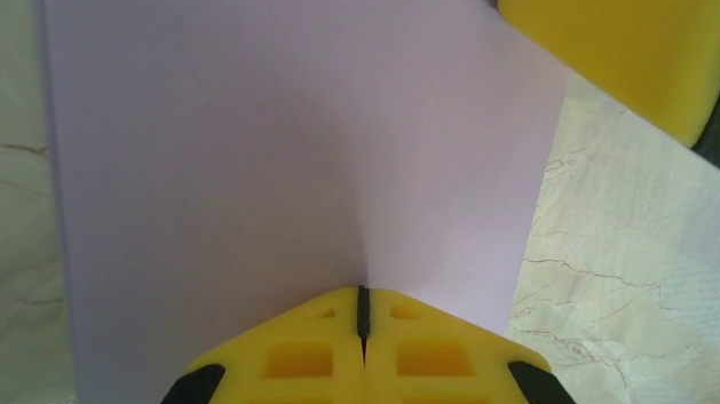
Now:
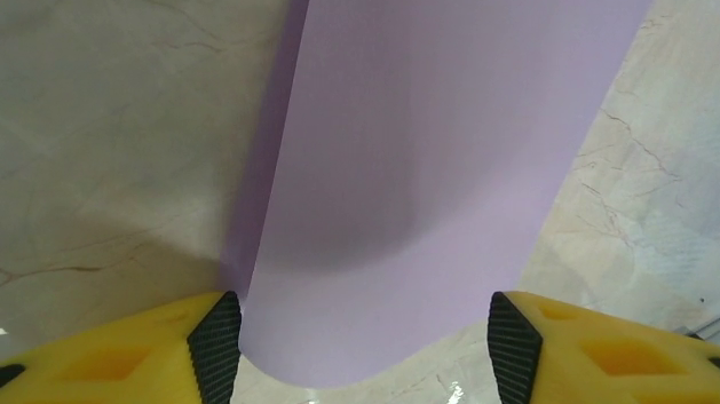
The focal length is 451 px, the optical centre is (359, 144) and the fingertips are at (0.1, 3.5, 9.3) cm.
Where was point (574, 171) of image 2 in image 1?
[507, 321]
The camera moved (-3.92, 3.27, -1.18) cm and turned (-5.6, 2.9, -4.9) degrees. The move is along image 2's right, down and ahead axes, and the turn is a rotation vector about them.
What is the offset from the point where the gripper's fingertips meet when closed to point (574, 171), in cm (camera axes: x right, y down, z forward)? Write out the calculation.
Same point in image 1: (507, 321)
Lens distortion: small
With the camera's turn undone = (507, 321) rotated by (5.6, -2.9, 4.9) degrees = (465, 280)
Shift in x = 465 - 574 = -109 px
Pixels from centre = 465 - 359 = 106 px
Depth = (focal length * move right - pixels from centre * move ahead) / shift = (451 * (-3.92) - 106 * (-1.18)) / (-109) = (-1767.92 - (-125.08)) / (-109) = -1642.84 / (-109) = 15.1 cm
Right of the camera = (x - centre x) * depth / focal length = (574 - 359) * 15.1 / 451 = 7.2 cm
Down from the camera = (y - centre y) * depth / focal length = (171 - 144) * 15.1 / 451 = 0.9 cm
From the fingertips = (right, down, depth) - fingertips = (7.2, 0.9, 15.1) - (0.1, 3.5, 9.3) = (7.1, -2.6, 5.8) cm
Between the fingers? no
